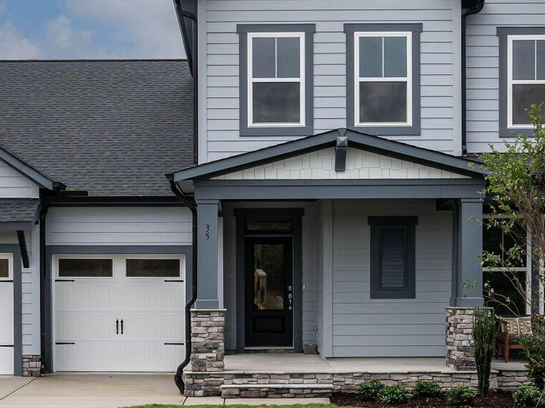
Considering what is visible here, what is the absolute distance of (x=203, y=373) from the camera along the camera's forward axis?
17.0 metres

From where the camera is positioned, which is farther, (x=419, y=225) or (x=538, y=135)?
(x=419, y=225)

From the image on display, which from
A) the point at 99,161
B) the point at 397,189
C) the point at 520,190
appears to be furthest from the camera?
the point at 99,161

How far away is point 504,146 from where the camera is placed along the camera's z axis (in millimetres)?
19344

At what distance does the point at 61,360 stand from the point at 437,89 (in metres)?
8.74

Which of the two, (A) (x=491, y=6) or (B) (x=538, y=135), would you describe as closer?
(B) (x=538, y=135)

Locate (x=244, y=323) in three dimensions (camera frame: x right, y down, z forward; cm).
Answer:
(-54, 226, 2025)

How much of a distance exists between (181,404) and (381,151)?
5201 millimetres

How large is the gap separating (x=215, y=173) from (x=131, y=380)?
448 centimetres

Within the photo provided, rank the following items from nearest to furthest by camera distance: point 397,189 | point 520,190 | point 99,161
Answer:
point 520,190, point 397,189, point 99,161

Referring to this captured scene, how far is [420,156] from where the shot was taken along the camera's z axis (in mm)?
17323

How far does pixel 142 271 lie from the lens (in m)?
20.3

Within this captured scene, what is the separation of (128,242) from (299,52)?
16.2 ft

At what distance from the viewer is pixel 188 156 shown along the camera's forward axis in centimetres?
2133

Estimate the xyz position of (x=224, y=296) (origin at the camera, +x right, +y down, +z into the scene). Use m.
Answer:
(-0.92, 1.75, 20.12)

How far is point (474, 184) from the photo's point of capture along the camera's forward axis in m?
17.5

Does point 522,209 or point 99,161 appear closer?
point 522,209

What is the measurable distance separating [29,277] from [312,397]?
241 inches

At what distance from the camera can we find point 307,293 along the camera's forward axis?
2019cm

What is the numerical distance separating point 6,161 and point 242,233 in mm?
4633

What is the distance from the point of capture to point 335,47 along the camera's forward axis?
735 inches

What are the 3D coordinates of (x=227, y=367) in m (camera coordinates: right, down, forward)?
(-0.75, 2.68, 17.50)

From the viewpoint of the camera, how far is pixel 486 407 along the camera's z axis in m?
16.0
